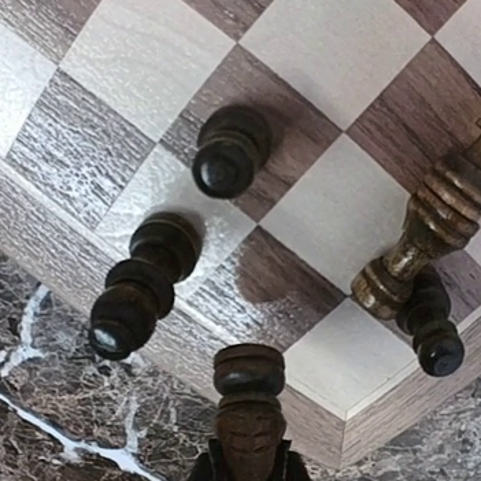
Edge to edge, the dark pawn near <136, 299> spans 1.4 cm.
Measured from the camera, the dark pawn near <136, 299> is 8.4 cm away.
